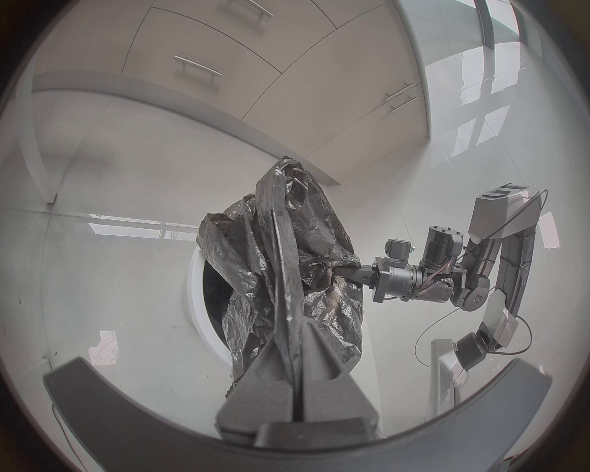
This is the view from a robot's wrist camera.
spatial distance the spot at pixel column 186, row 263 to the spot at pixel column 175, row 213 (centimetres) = 13.2
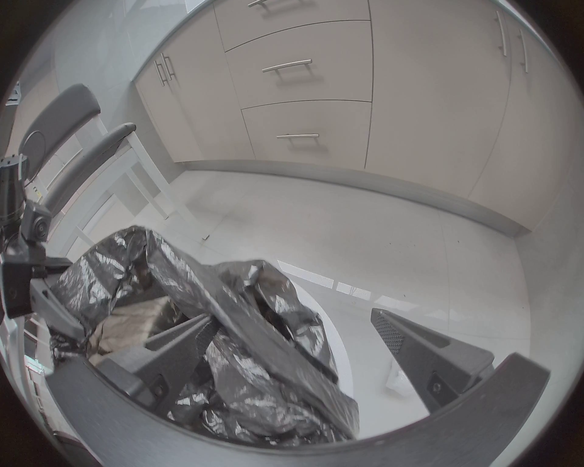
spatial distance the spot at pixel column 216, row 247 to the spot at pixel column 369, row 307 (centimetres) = 50.1
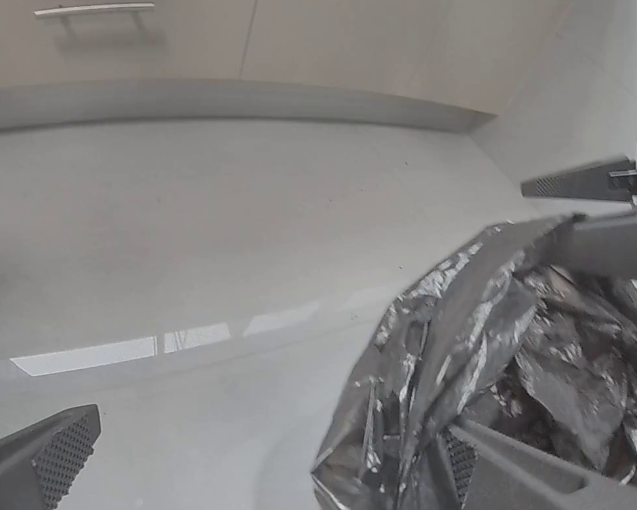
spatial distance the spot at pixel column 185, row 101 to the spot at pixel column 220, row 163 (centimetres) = 14.9
